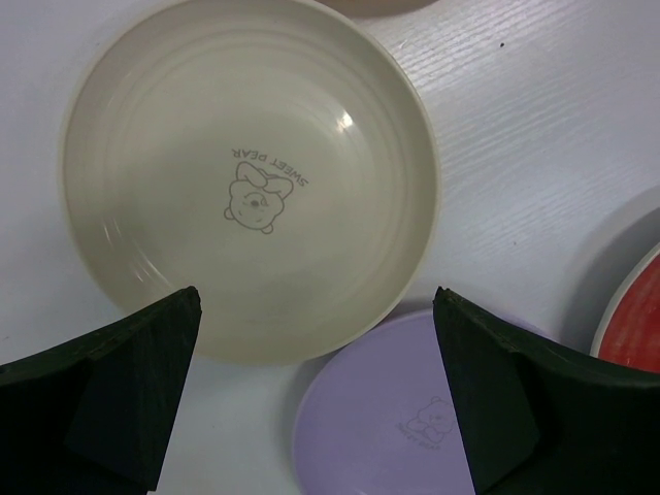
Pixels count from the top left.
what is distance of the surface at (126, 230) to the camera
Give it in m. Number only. 0.230
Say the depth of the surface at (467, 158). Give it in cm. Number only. 23.6
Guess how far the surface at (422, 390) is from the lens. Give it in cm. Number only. 27.9
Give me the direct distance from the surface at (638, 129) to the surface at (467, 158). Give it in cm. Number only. 10.3
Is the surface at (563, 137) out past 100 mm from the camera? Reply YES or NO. YES
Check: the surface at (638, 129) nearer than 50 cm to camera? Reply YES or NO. YES
